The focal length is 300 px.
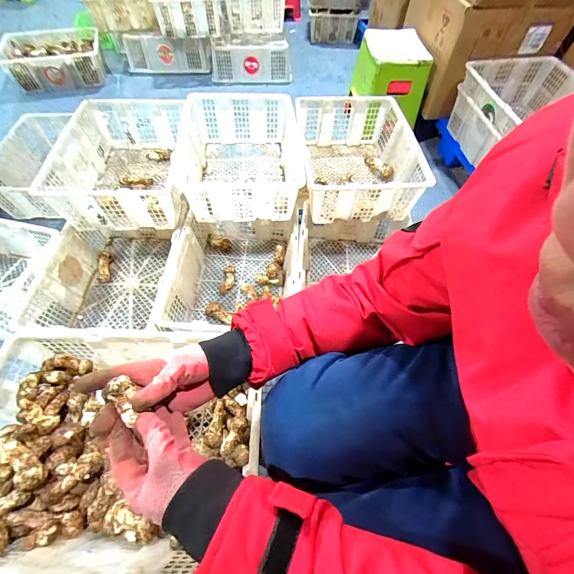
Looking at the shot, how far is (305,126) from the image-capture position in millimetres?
1061

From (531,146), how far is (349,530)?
0.327 meters

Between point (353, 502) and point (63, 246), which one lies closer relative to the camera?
point (353, 502)

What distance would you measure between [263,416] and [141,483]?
0.438 ft

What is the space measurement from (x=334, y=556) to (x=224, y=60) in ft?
6.028

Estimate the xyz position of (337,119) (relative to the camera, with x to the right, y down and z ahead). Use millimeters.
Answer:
(181, -607, 1068)

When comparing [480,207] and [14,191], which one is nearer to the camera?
[480,207]

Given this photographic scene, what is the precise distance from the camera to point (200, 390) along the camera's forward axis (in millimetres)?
363

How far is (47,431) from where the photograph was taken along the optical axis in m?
0.508

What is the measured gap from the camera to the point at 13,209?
102.2cm

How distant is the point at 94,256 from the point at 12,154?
1.674 feet

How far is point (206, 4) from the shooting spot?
4.283 ft

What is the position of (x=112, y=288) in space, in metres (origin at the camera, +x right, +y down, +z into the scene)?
(-0.557, 0.006, 0.942)

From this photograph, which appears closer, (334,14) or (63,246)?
(63,246)

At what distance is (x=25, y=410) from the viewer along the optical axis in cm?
51.3

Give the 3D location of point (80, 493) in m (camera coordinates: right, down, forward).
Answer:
(-0.351, 0.351, 0.501)

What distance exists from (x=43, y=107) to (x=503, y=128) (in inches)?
72.99

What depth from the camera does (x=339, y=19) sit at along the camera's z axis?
171.8 cm

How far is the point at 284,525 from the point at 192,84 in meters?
1.814

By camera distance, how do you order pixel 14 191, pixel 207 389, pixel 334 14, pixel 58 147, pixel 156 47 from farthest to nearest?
pixel 334 14
pixel 156 47
pixel 14 191
pixel 58 147
pixel 207 389

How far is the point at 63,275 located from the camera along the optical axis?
85.5cm

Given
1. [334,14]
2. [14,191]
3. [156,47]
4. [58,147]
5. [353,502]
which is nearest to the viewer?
[353,502]

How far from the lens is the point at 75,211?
79.5cm
